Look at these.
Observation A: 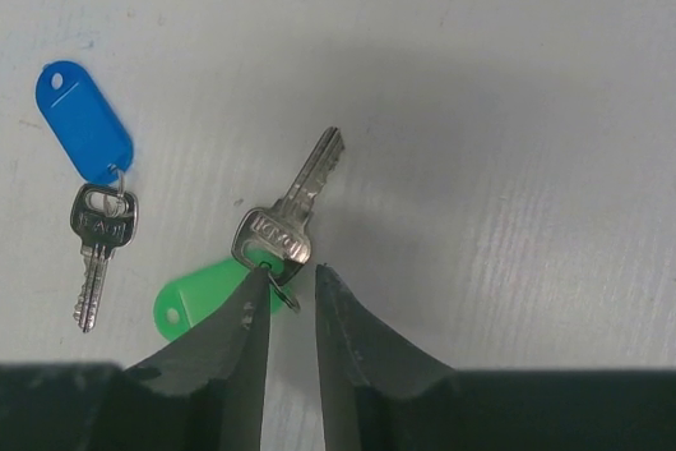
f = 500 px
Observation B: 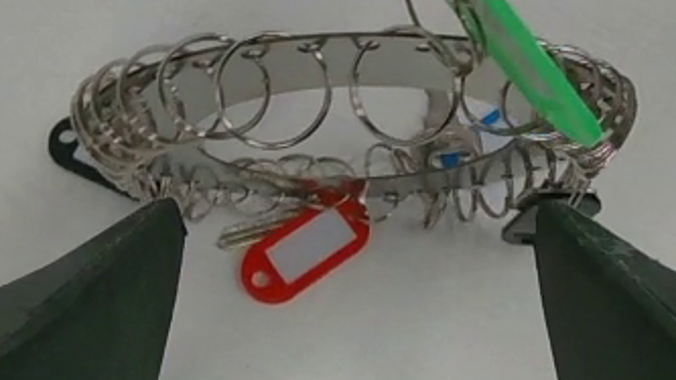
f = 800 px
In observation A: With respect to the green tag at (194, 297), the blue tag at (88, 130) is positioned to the left in the frame.
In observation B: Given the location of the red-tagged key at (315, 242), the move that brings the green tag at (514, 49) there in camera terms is 1.7 in left, 2.1 in down and 5.3 in forward.
